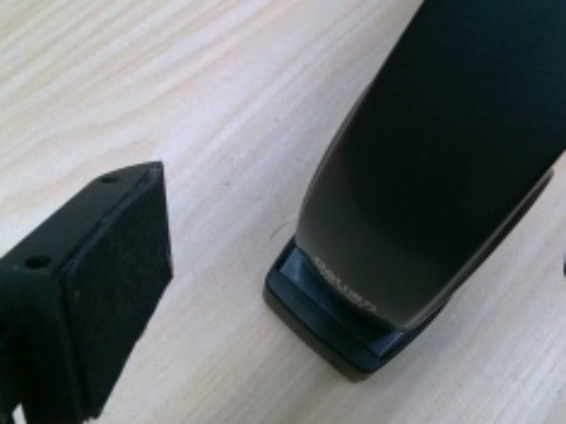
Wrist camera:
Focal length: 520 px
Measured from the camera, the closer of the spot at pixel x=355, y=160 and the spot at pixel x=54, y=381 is the spot at pixel x=54, y=381.
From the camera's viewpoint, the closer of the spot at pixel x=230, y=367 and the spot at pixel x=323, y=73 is the spot at pixel x=230, y=367.
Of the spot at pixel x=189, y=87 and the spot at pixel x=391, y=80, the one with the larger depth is the spot at pixel x=189, y=87.
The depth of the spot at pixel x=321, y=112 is 0.21 metres.
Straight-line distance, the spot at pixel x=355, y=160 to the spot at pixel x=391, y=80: 0.02 metres.
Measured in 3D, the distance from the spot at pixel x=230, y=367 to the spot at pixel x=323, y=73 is 0.12 metres.
